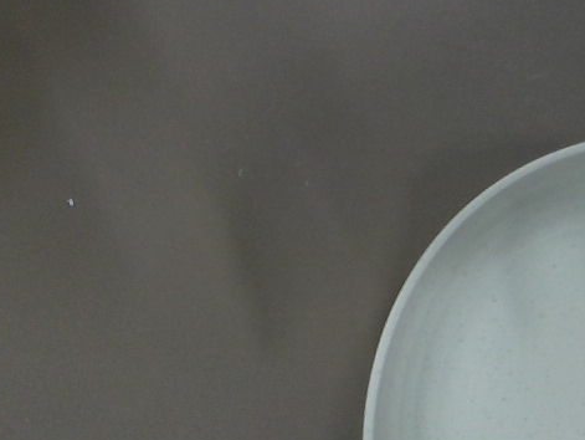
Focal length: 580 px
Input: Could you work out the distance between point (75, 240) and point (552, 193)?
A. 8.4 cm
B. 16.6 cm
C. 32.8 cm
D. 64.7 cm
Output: B
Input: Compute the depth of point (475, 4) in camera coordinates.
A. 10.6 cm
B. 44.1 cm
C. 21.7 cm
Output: C
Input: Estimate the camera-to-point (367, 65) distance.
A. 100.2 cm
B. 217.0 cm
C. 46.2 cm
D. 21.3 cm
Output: D
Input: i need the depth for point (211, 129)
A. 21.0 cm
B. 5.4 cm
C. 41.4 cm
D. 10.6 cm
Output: A
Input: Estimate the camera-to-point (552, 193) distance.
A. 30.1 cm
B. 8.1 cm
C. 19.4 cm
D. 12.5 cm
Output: C
